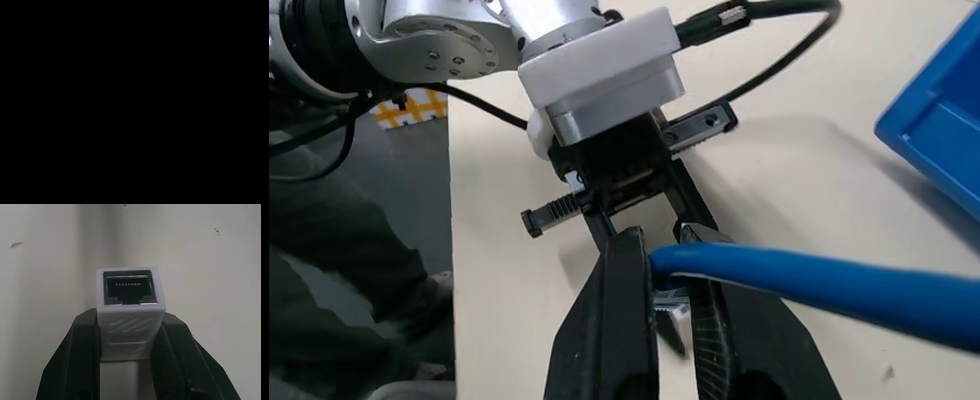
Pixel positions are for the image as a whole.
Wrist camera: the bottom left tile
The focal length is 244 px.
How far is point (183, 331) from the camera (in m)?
0.07
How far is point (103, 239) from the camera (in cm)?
13.1
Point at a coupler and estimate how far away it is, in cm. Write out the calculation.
Position in the image: (130, 312)
Edges: (97, 315), (164, 312)
Apparent size = √((164 − 97)² + (315 − 312)²) = 67 px
Physical size ≈ 2.0 cm
Distance = focal length × physical size ÷ apparent size = 244 × 2.0 ÷ 67 = 7.3 cm
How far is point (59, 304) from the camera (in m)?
0.11
